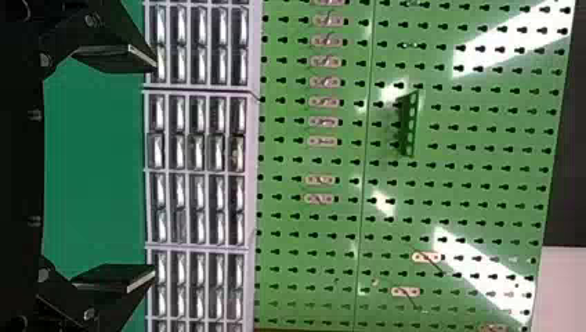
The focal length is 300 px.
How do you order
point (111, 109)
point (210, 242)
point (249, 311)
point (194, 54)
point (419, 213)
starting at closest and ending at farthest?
point (111, 109) < point (194, 54) < point (210, 242) < point (249, 311) < point (419, 213)

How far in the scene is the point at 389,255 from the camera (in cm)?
80.8

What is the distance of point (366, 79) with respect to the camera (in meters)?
0.752

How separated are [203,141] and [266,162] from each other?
0.662 ft

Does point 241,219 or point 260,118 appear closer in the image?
point 241,219

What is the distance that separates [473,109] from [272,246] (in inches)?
25.07

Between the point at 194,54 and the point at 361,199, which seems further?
the point at 361,199

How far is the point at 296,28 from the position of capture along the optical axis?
741 millimetres

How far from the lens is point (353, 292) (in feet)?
2.667

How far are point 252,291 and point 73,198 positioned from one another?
1.578ft

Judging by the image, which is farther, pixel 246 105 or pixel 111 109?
pixel 246 105

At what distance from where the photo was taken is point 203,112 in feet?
1.991

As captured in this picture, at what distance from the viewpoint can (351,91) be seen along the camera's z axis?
756 mm

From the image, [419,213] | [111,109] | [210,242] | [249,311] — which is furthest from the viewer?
[419,213]

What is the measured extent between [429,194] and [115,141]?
0.731 m

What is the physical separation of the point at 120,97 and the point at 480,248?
0.926 metres

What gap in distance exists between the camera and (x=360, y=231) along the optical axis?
2.604 feet

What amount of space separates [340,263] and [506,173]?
495 millimetres

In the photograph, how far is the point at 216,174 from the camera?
0.625 metres

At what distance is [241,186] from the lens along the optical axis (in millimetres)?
622

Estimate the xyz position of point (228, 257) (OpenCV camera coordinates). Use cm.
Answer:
(-14.2, 19.3, 64.5)

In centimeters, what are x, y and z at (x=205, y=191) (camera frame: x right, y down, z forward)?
(-18.7, 4.8, 62.6)

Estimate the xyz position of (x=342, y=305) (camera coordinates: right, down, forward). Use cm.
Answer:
(13.1, 37.4, 81.6)
